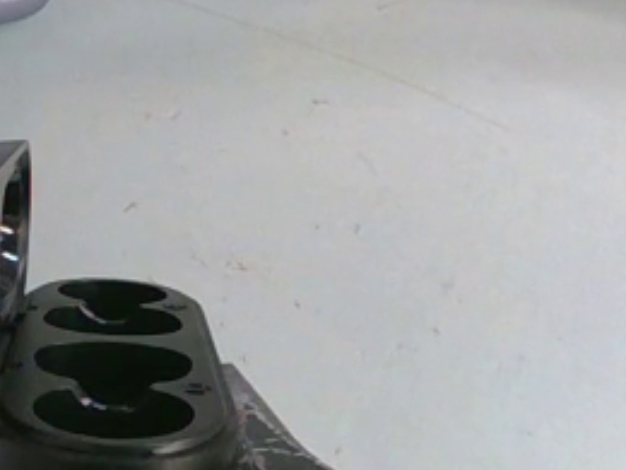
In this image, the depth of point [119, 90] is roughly 0.48 metres.
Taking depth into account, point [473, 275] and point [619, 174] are 0.10 metres apart.
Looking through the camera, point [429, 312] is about 0.47 metres away.
